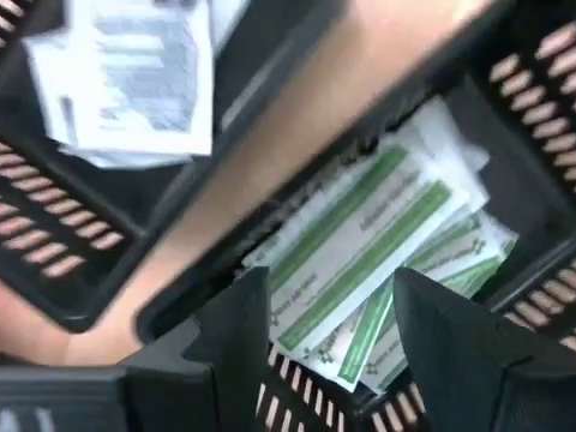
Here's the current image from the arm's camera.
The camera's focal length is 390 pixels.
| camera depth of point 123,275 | 0.114 m |
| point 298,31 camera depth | 0.148 m |
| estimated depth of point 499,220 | 0.157 m |
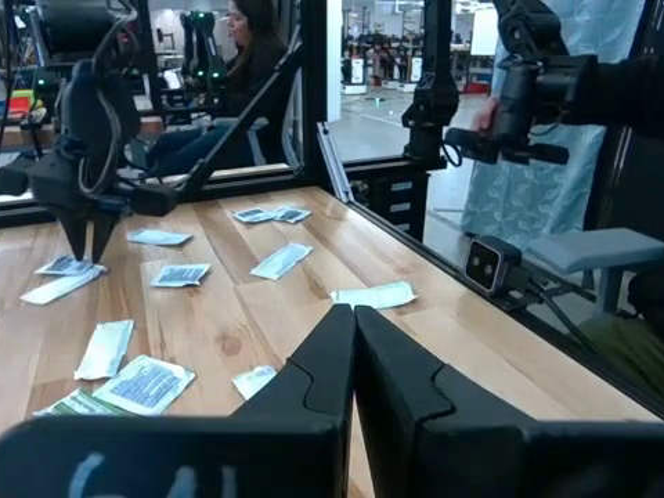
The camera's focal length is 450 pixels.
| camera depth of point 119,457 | 0.034 m |
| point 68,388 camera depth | 0.337 m |
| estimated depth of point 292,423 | 0.035 m |
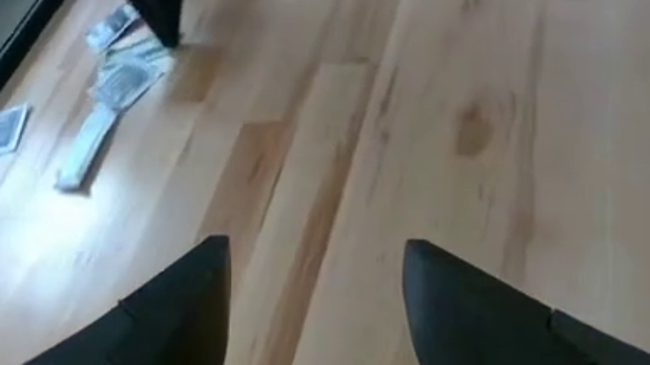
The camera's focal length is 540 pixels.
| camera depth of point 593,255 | 0.246 m |
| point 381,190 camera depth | 0.302 m |
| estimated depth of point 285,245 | 0.304 m |
